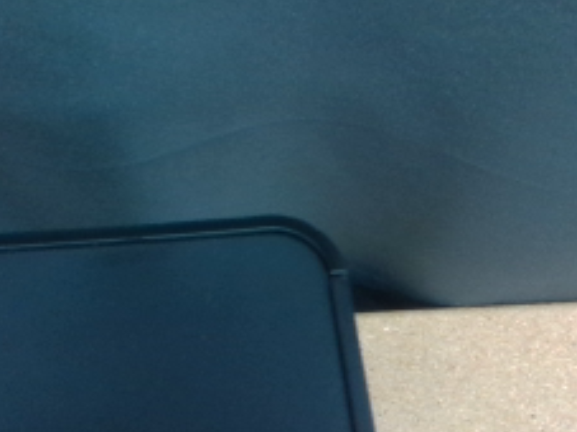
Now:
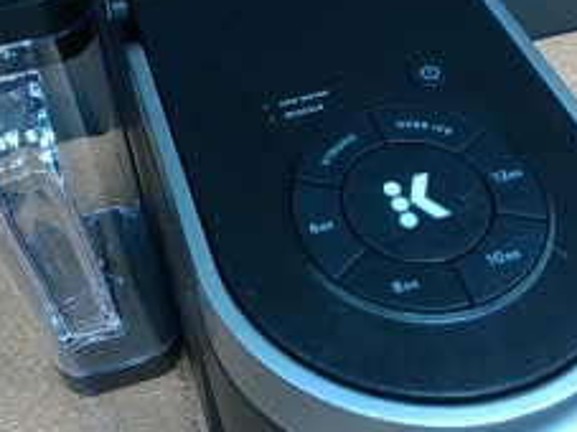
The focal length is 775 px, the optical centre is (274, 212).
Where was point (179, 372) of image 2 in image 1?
out of view
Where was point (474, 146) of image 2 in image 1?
out of view
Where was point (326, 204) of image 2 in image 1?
out of view
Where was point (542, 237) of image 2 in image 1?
out of view
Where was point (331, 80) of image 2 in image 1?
out of view
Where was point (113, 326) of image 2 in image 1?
out of view
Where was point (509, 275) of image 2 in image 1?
out of view
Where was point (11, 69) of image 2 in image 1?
out of view
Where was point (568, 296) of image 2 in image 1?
out of view
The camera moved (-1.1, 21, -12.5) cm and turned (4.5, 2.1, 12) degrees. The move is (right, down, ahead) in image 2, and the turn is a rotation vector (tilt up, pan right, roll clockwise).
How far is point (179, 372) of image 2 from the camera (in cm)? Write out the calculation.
In image 1: out of view, so can't triangulate
Estimated depth ≈ 50.1 cm
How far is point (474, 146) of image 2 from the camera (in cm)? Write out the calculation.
In image 1: out of view, so can't triangulate
Estimated depth ≈ 21.1 cm
